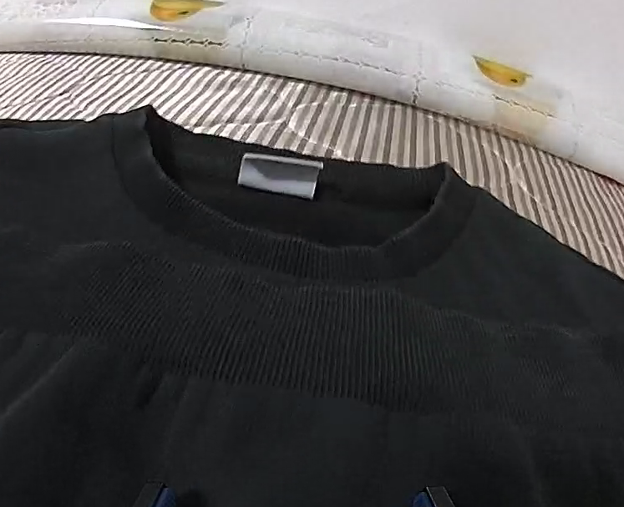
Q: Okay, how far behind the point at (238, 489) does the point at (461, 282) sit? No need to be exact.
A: 9 centimetres
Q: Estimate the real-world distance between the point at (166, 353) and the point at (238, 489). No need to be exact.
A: 5 centimetres
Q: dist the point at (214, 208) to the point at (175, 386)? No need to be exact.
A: 10 centimetres
